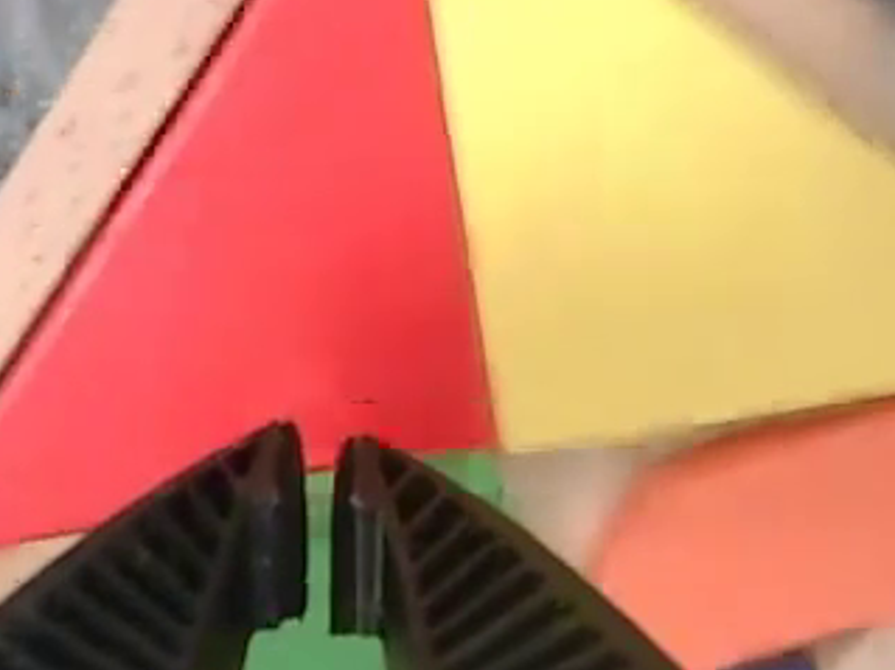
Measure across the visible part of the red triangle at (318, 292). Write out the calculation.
Actual size ≈ 4.7 cm
Edge pixels: (137, 174), (490, 404)
Size in the image = sqrt((490 - 137)^2 + (404 - 174)^2) = 421 px
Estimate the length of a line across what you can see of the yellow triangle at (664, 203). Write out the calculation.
Actual size ≈ 4.9 cm
Edge pixels: (497, 419), (773, 64)
Size in the image = sqrt((773 - 497)^2 + (419 - 64)^2) = 450 px
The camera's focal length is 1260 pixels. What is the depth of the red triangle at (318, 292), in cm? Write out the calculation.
Depth = focal length * actual size / size in the image = 1260 * 4.7 / 421 = 14.1 cm
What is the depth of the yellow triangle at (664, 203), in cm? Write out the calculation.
Depth = focal length * actual size / size in the image = 1260 * 4.9 / 450 = 13.7 cm
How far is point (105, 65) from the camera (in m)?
0.13
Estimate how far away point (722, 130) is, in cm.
13.3
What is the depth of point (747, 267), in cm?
13.8
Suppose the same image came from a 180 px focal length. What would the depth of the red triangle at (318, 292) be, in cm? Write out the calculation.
Depth = focal length * actual size / size in the image = 180 * 4.7 / 421 = 2.0 cm
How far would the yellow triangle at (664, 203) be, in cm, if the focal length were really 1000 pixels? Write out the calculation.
Depth = focal length * actual size / size in the image = 1000 * 4.9 / 450 = 10.9 cm
